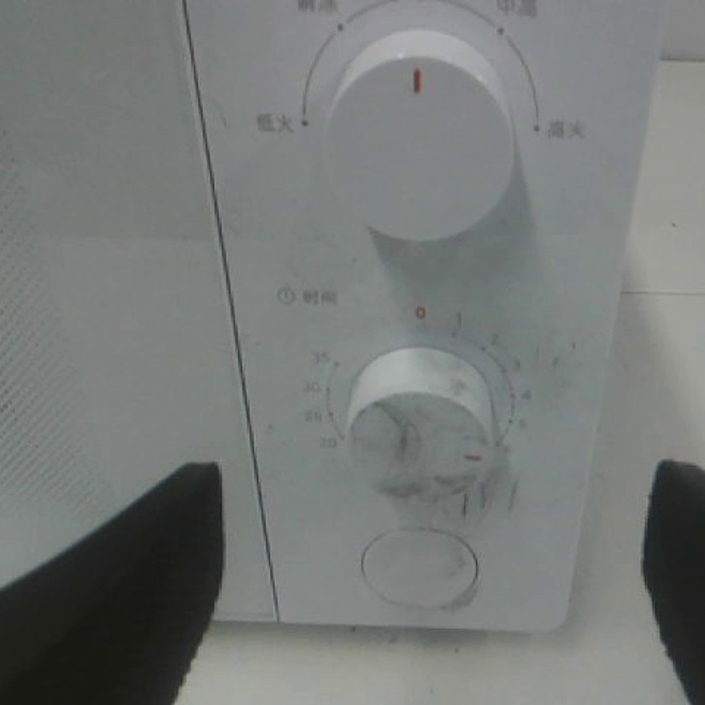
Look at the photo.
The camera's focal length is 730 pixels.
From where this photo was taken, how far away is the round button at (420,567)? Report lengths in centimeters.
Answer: 22.5
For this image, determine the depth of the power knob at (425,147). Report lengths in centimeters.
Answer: 13.9
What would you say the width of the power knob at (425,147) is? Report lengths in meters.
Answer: 0.035
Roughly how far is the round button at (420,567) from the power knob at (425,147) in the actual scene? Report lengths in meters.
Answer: 0.138
